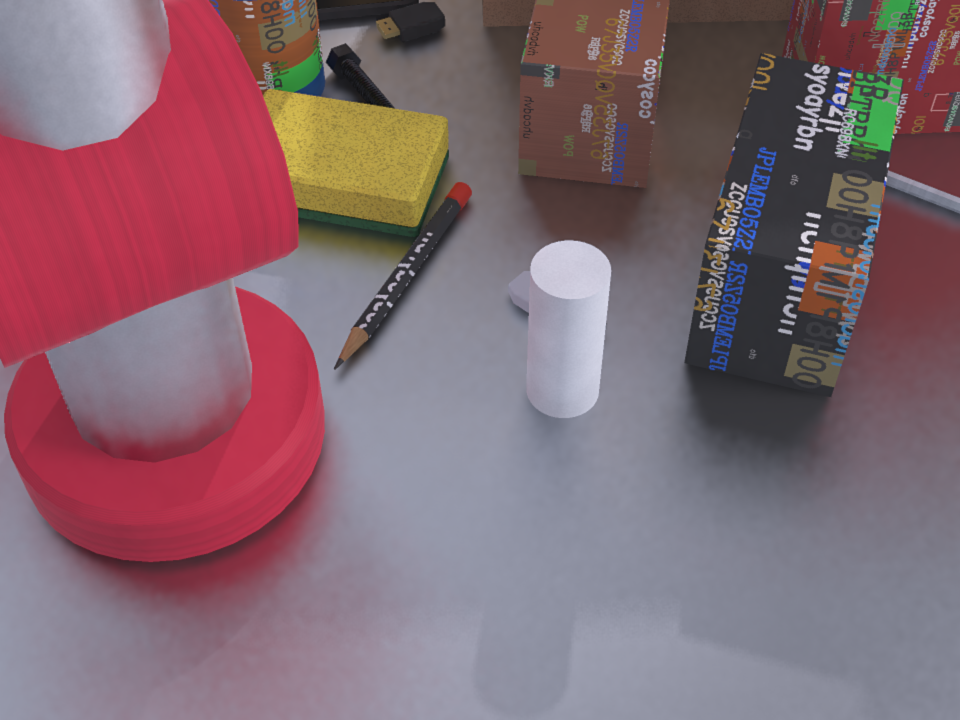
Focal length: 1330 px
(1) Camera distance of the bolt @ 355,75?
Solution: 0.724m
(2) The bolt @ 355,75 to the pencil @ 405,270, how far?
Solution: 0.148m
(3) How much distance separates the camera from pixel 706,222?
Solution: 0.666m
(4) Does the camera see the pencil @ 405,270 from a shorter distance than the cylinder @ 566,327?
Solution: no
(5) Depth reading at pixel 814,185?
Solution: 0.569m
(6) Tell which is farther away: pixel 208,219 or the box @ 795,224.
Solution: the box @ 795,224
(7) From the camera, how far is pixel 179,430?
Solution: 0.522m
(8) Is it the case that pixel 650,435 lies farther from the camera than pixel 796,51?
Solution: no
